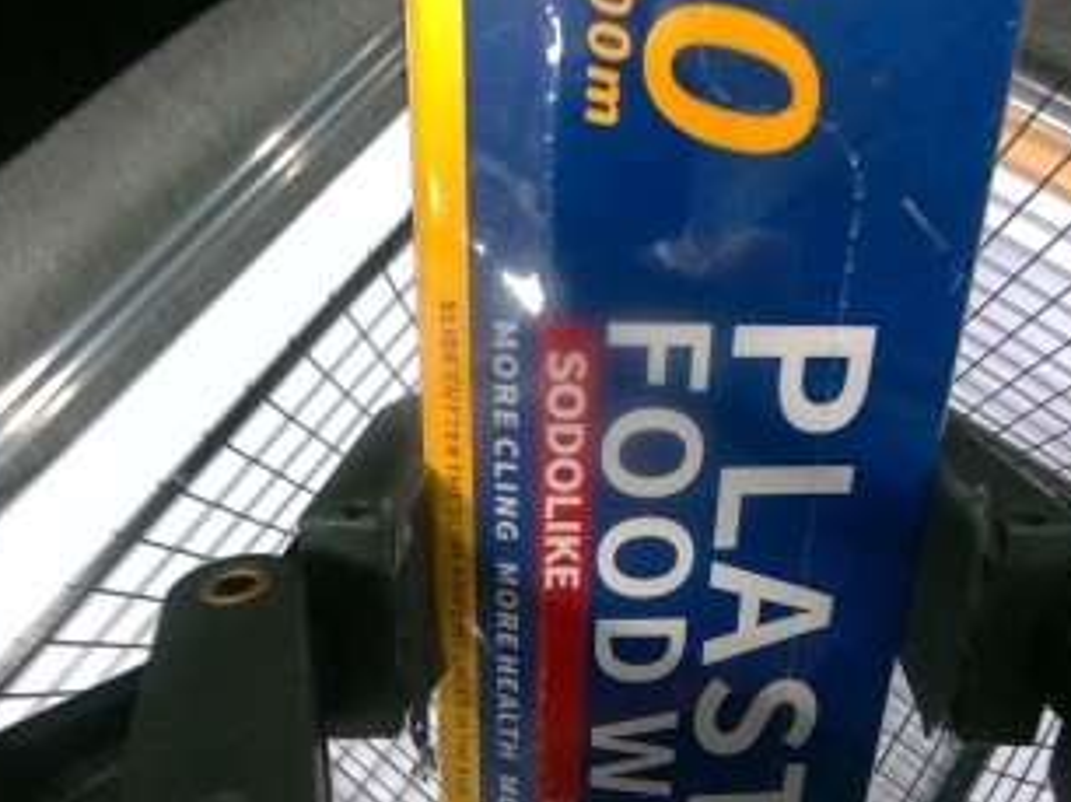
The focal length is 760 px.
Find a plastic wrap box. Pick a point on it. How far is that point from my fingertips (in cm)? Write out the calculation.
Where the fingertips would meet: at (636, 457), depth ≈ 11.2 cm
Plastic wrap box: at (712, 397), depth ≈ 6.6 cm
Ahead = object depth − fingertip depth = 6.6 − 11.2 = -4.6 cm
Right of the fingertips ≈ 0.3 cm
Down from the fingertips ≈ -0.8 cm
Straight-line distance = √(ahead² + right² + down²) = √((-4.6)² + 0.3² + (-0.8)²) = 4.7 cm
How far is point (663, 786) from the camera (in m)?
0.076
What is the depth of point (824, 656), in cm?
7.3
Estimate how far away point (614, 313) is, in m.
0.064
